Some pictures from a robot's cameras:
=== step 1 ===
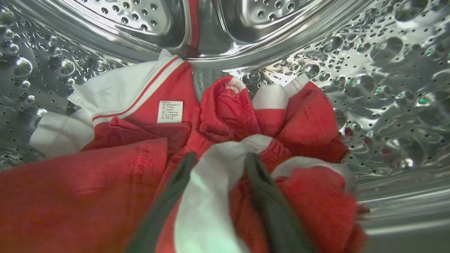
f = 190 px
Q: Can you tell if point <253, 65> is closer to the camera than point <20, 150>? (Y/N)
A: N
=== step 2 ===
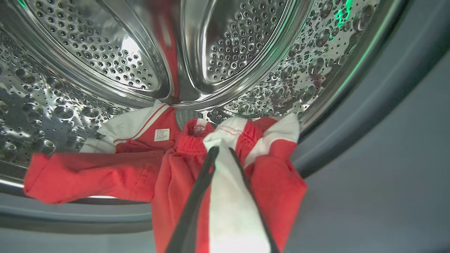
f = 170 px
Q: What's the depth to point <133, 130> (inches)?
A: 11.4 inches
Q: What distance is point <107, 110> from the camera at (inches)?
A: 12.4 inches
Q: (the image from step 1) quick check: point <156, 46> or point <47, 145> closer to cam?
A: point <47, 145>
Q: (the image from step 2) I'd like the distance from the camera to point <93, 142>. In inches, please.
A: 9.7 inches
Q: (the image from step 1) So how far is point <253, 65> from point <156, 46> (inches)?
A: 5.4 inches
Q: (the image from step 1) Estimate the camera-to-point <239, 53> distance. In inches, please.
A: 10.5 inches
